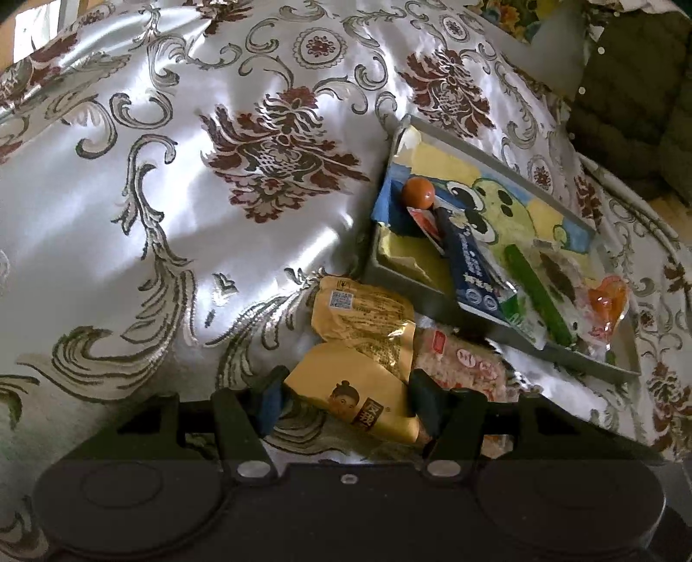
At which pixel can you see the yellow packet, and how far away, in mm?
(355, 397), 129 mm

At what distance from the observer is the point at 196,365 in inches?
4.89

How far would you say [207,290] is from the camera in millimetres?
135

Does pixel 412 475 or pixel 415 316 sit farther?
pixel 415 316

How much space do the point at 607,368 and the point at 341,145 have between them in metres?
0.362

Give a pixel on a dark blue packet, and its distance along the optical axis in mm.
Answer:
(472, 268), 234 mm

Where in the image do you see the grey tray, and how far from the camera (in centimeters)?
(415, 298), 21.4 centimeters

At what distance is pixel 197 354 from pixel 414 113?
0.391 m

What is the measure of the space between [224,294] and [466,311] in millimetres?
145

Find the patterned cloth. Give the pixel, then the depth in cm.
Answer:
(173, 207), 16.9 cm

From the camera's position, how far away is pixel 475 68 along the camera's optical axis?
41.1 cm

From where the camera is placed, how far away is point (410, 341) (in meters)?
0.172

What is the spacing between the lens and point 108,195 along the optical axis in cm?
13.1

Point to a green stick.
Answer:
(536, 294)

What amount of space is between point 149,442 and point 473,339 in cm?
22.2

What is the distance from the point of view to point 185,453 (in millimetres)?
61

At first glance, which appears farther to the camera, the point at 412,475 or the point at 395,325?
the point at 395,325

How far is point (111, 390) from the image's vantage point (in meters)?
0.086

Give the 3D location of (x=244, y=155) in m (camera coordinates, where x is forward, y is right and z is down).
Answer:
(0.238, -0.087, -0.117)

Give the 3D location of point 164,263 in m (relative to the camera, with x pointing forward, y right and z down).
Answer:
(0.153, -0.100, -0.019)

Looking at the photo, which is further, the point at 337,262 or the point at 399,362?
the point at 337,262

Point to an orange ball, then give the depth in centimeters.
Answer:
[418, 193], 27.6 centimeters

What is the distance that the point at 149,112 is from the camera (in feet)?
0.553
